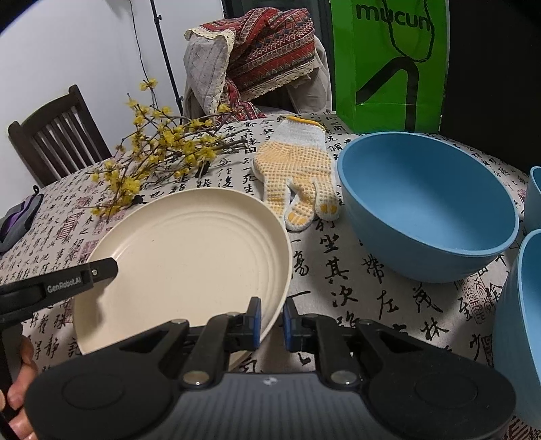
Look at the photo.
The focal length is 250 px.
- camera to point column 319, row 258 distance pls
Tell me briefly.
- 21.1 centimetres or so.
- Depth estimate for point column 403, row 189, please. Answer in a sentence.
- Point column 403, row 189 sits about 22.4 centimetres away.
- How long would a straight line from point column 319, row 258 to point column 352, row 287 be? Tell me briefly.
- Roughly 3.9 centimetres in a straight line.
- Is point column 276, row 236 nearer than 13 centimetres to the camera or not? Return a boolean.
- false
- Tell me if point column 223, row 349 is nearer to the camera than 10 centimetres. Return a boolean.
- true
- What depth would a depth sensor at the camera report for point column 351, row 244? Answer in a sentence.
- Its depth is about 21.6 centimetres.
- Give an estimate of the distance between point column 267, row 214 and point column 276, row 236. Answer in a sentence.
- That's roughly 2.2 centimetres.
